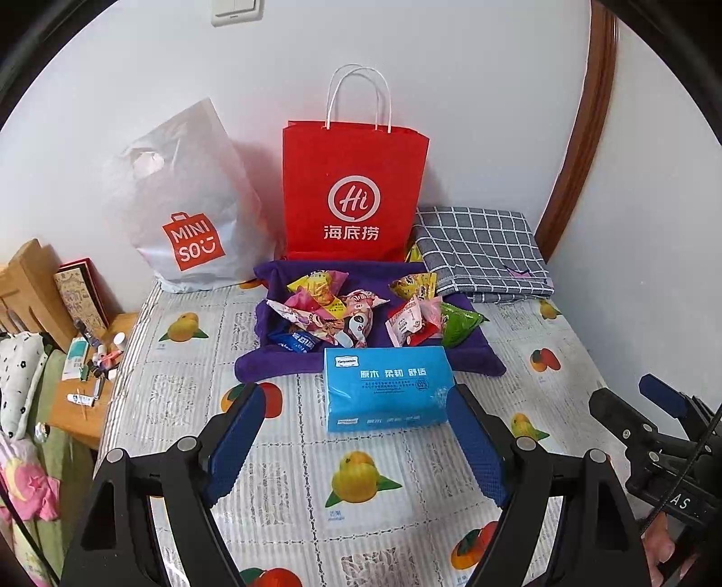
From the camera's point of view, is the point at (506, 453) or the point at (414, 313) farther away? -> The point at (414, 313)
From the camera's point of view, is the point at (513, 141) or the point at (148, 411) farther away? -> The point at (513, 141)
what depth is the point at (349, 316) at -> Around 36.9 cm
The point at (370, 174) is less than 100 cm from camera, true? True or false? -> True
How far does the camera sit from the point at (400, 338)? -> Around 40.6 cm
